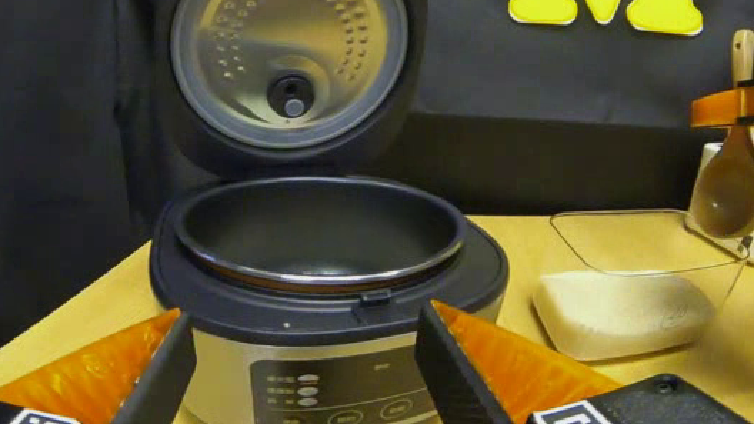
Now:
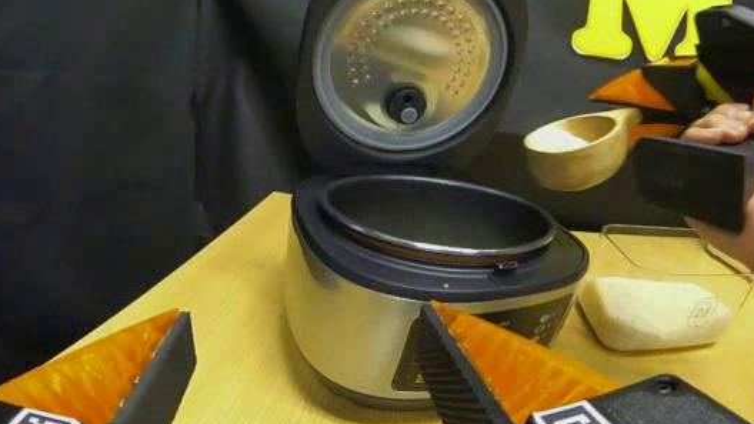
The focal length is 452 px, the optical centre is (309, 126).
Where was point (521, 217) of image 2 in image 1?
[423, 223]
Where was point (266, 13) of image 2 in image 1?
hidden
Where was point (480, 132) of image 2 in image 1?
[388, 118]
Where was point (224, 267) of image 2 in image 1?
[134, 286]
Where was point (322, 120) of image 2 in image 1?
[192, 121]
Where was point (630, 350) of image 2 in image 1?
[591, 360]
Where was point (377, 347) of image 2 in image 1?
[227, 389]
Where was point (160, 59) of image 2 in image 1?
[79, 67]
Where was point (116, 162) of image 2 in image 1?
[45, 177]
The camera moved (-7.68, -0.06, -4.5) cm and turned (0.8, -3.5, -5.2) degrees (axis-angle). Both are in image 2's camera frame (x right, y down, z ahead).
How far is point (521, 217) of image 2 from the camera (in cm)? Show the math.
Match in image 1: (423, 223)
Lens distortion: too large to triangulate
Estimated depth: about 33.8 cm
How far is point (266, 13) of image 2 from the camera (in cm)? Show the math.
Match in image 1: hidden, so can't triangulate
Estimated depth: about 80.7 cm
